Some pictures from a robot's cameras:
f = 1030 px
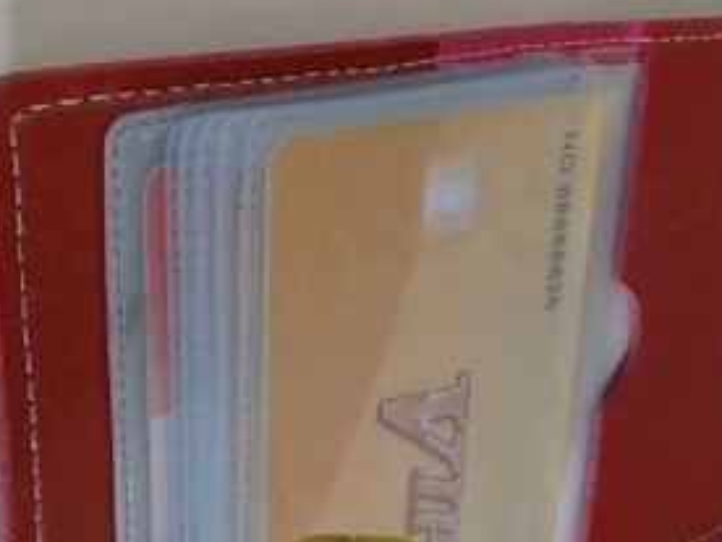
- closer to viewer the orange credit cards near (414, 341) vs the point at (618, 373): orange credit cards near (414, 341)
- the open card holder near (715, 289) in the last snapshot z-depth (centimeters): 17.8
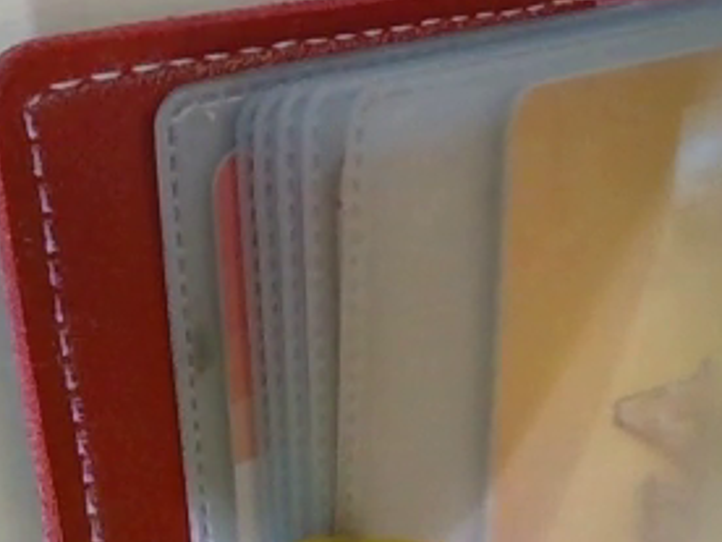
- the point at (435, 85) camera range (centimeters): 8.1
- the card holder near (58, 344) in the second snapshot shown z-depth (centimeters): 8.0
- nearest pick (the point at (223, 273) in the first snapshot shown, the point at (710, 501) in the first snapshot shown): point at (223, 273) in the first snapshot shown
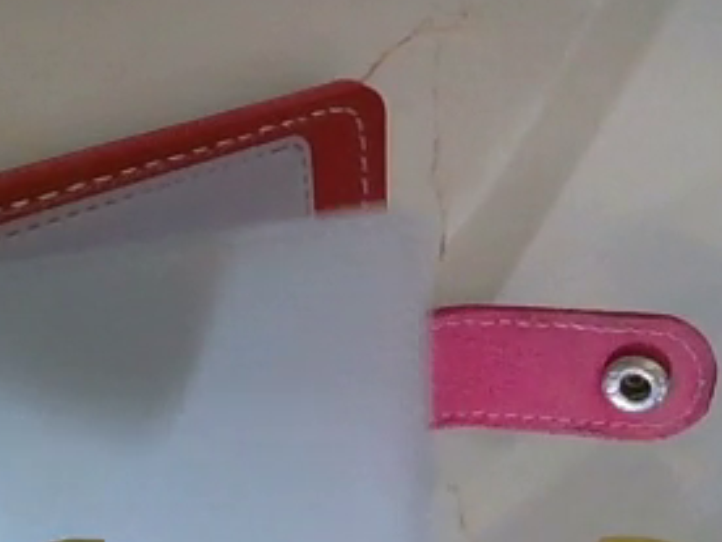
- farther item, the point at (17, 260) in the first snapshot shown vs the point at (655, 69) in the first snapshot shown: point at (655, 69) in the first snapshot shown
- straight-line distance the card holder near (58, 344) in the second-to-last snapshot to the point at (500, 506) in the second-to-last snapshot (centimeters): 4.7
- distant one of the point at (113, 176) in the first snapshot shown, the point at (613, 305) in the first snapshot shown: point at (613, 305) in the first snapshot shown
